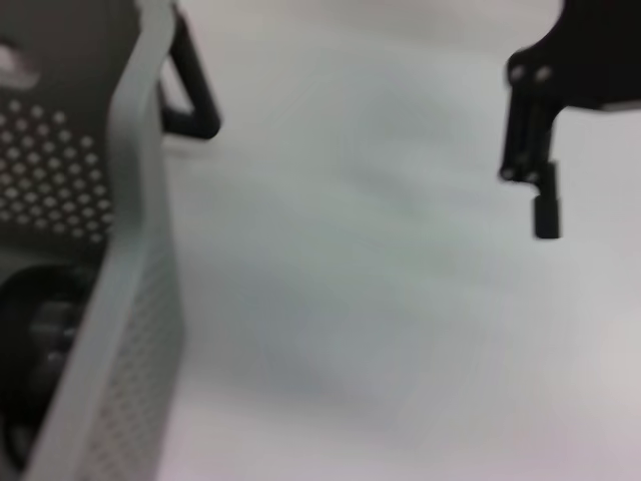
**Need the farther of the spot at (x=132, y=343) and the spot at (x=439, y=320) from the camera.**
the spot at (x=439, y=320)

**i need the depth for the spot at (x=67, y=91)
Give it in cm. Spell it out.**
twenty-five centimetres

**How much distance separates the camera from the spot at (x=191, y=237) (cm)? Spell it out.**
thirty-eight centimetres

**please estimate depth for the spot at (x=172, y=170)
Give it in cm. Spell it out.**
forty-one centimetres

**Can you tell how far the spot at (x=553, y=255) is from the camera (cm)? Spell it out.**
forty centimetres

**distance the spot at (x=187, y=406) and the spot at (x=553, y=255)
Give it in cm. Spell it out.**
twenty-five centimetres

**How far does the spot at (x=67, y=91) sit from the spot at (x=191, y=237) (cm)? Spell it out.**
fourteen centimetres

**Need depth of the spot at (x=187, y=406) from the camera. Give it in cm. Spell it out.**
thirty-two centimetres

